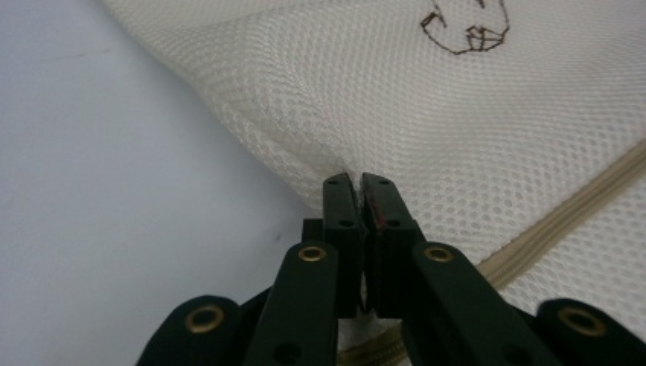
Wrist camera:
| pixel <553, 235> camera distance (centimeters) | 12.7 |
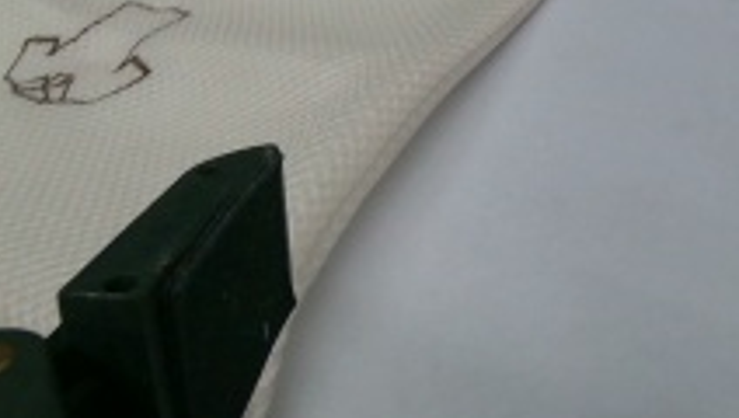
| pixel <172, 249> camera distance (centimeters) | 7.7 |
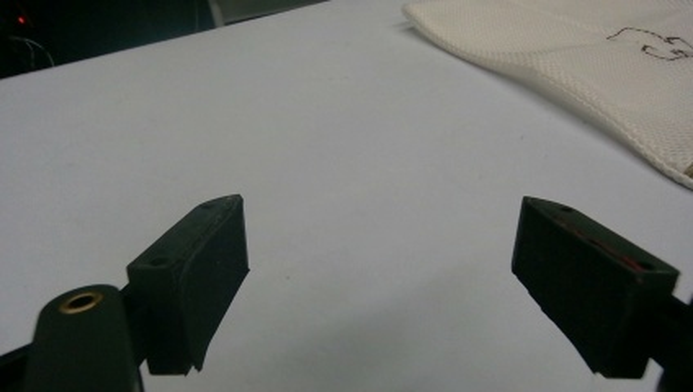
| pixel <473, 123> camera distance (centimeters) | 25.7 |
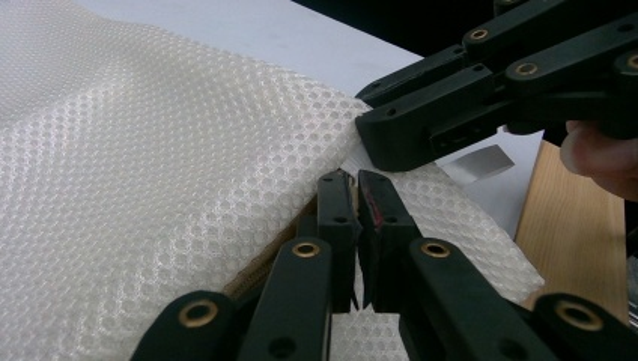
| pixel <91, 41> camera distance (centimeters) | 21.8 |
